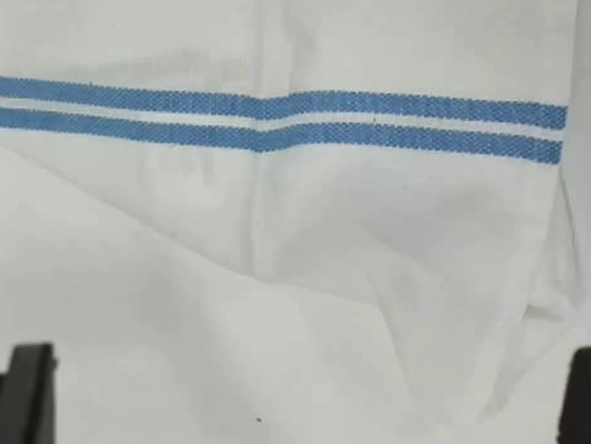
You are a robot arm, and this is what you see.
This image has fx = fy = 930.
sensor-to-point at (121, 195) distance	0.463m
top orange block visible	no
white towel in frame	yes
